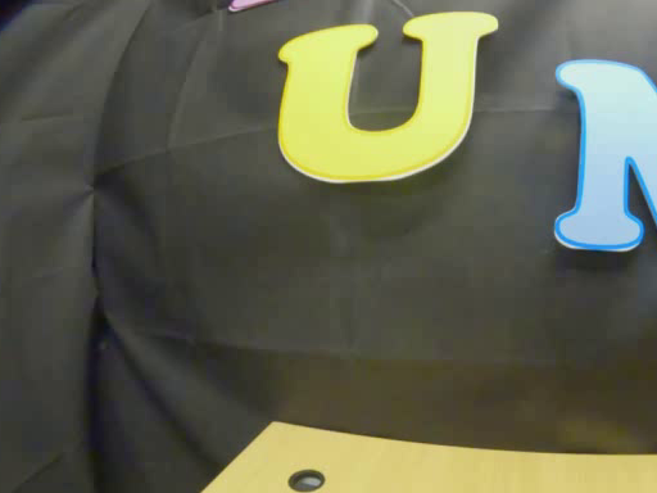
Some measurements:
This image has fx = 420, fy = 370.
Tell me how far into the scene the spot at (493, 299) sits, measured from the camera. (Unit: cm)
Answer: Depth: 51.1 centimeters.
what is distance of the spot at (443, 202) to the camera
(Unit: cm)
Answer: About 53.5 centimeters.
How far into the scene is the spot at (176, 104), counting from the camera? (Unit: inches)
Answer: Somewhere near 29.3 inches.
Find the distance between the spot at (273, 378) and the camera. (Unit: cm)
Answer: 68.2 centimeters, roughly.
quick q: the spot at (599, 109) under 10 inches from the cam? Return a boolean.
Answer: False
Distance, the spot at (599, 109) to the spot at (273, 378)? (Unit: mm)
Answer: 689 millimeters
